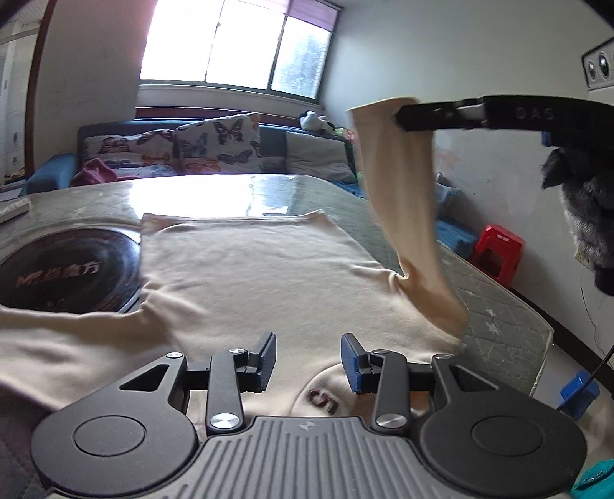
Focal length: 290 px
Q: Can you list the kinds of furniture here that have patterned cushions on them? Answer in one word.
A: Sofa
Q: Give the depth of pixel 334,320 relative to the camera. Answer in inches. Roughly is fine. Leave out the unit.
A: 10
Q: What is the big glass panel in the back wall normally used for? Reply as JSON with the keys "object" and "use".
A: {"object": "window", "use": "letting in daylight and giving a view outside"}
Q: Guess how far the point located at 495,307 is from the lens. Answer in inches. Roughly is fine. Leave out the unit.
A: 14
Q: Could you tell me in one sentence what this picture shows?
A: A cream long-sleeved garment lies spread on a table in a bright room, with one sleeve raised near a black gripper on the right, another black gripper in the foreground, and a blue sofa under a window behind.
